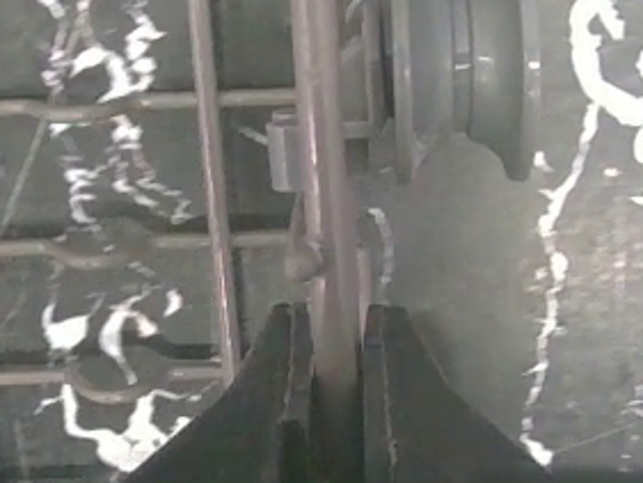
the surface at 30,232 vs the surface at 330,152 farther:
the surface at 30,232
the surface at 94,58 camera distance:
195 millimeters
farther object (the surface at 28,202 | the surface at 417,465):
the surface at 28,202
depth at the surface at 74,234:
208 millimeters
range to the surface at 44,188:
205 millimeters
